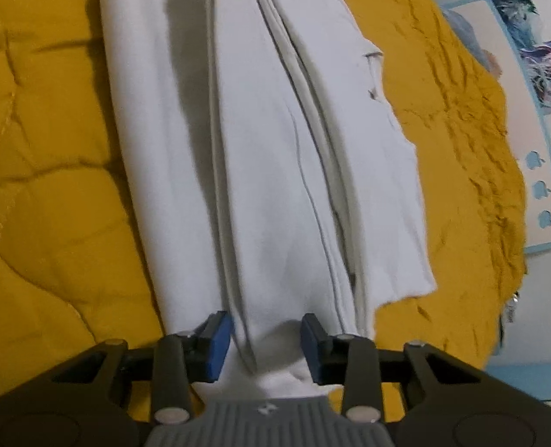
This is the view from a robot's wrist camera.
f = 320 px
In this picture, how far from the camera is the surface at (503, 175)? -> Roughly 47.2 inches.
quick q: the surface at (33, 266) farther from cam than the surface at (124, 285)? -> Nope.
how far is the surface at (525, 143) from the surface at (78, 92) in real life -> Roughly 82.4 inches.
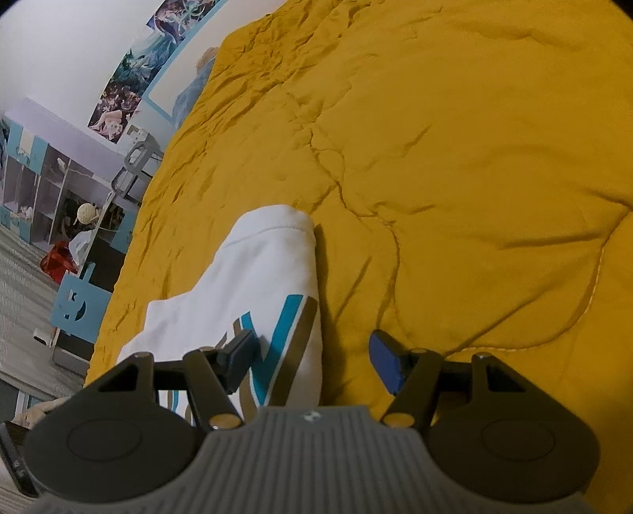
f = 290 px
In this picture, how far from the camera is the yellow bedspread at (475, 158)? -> Roughly 5.6 inches.
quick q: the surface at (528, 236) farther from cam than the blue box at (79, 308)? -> Nope.
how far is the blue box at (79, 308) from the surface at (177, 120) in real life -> Roughly 53.3 inches.
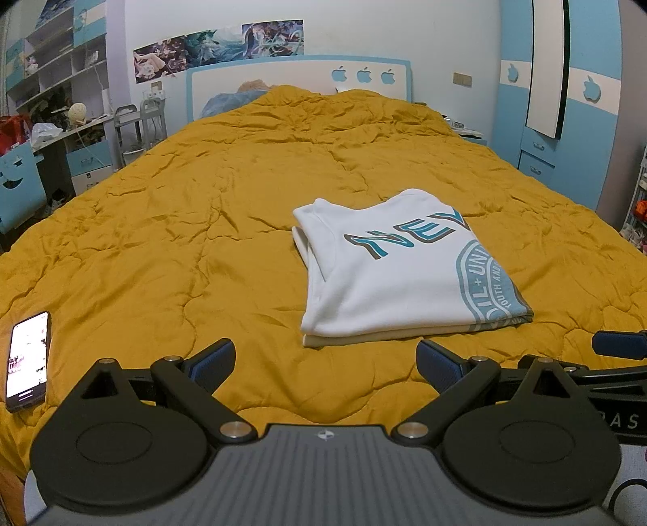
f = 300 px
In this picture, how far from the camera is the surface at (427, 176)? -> Roughly 28.5 inches.
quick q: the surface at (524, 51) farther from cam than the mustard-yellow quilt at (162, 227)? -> Yep.
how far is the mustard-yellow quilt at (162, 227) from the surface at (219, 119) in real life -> Roughly 42.1 inches.
